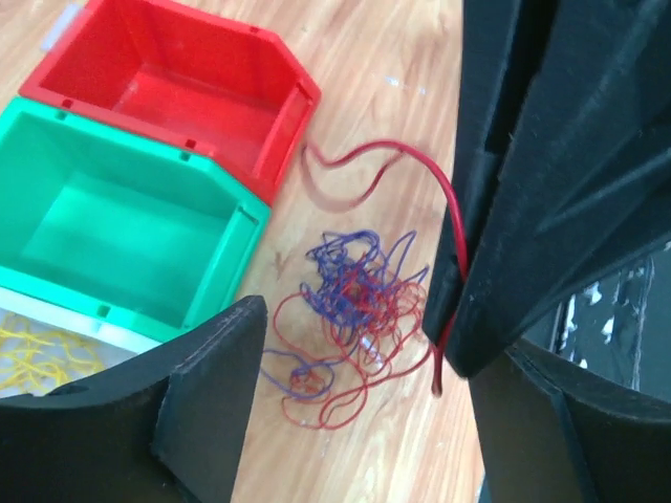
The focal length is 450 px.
**Question:** Is the surface at [259, 326] more in the foreground than the surface at [507, 370]? Answer yes or no.
**Answer:** no

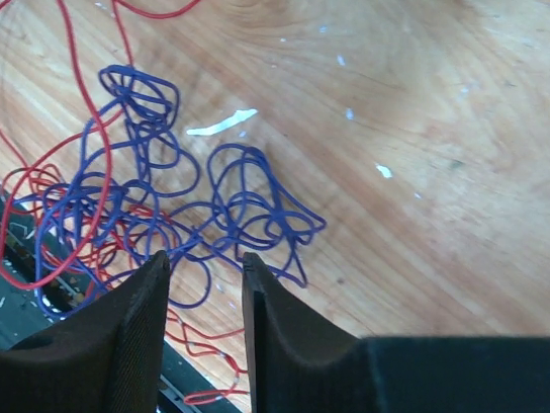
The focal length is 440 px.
**Question:** Is the surface at [2, 49] more in the foreground than the surface at [501, 319]? Answer yes or no.
**Answer:** no

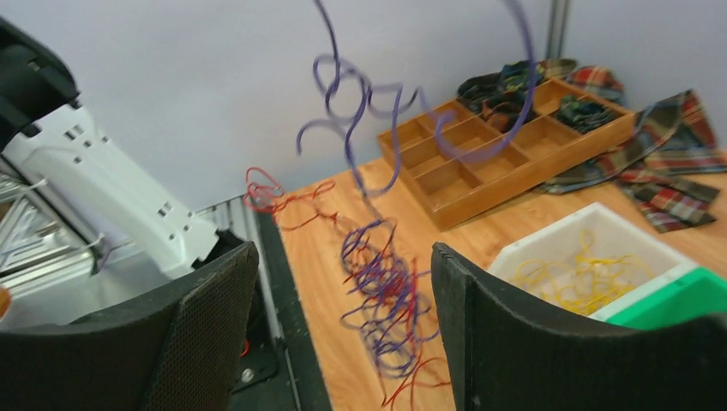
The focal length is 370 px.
**Question:** Is the surface at [662, 320] more in the foreground than the surface at [579, 287]? Answer yes or no.
**Answer:** yes

